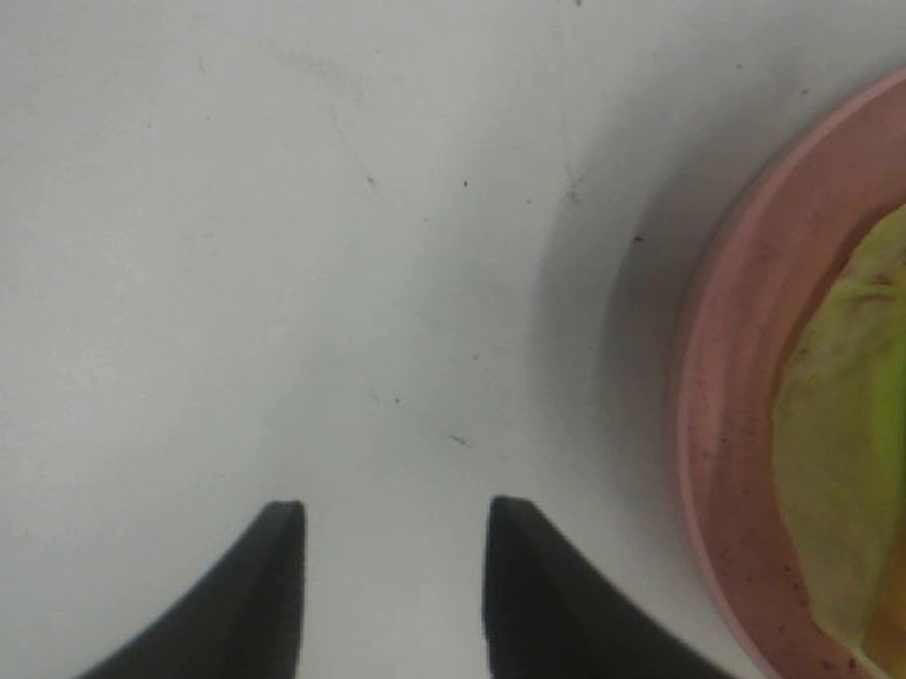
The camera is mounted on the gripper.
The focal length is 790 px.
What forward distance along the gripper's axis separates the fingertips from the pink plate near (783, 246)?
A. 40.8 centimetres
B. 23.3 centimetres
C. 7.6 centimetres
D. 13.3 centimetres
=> D
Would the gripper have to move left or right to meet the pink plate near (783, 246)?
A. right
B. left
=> A
